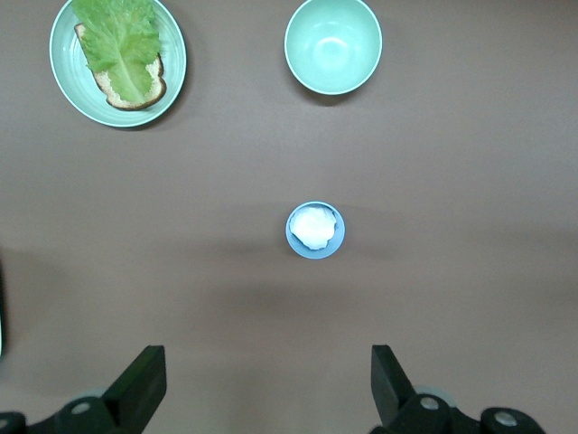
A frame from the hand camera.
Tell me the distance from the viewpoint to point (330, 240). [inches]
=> 20.8 in.
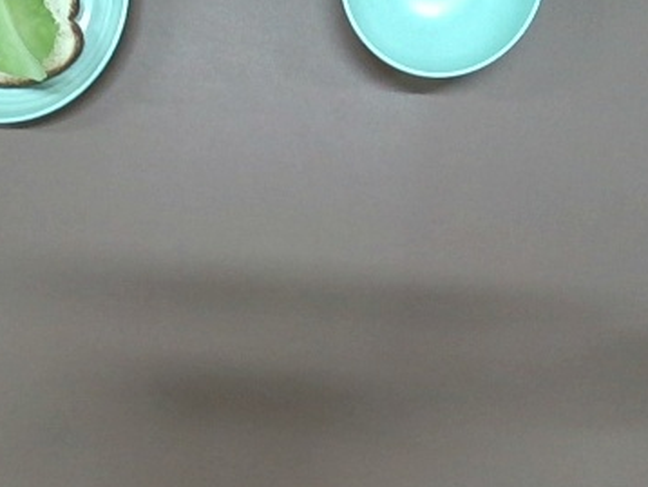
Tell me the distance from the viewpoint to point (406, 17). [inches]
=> 20.5 in.
